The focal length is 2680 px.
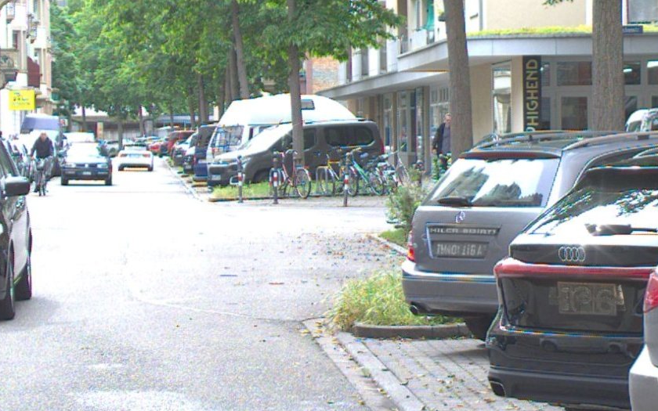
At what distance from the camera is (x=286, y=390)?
1604cm

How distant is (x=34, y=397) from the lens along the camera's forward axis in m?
15.6

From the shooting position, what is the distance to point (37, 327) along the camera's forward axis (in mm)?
21027

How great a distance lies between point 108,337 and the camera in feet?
65.5

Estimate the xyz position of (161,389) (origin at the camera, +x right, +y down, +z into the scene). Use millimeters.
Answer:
(-1007, 1099, 16137)

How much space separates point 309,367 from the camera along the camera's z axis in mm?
17228

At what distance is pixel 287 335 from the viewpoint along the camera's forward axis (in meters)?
19.9

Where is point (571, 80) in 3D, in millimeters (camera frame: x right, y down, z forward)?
(5301, -2728, 58768)

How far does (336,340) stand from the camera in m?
19.6

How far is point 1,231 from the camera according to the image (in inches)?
867

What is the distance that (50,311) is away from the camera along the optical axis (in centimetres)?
2287

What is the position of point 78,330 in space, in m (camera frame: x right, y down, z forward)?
(-1.94, 0.96, 20.81)
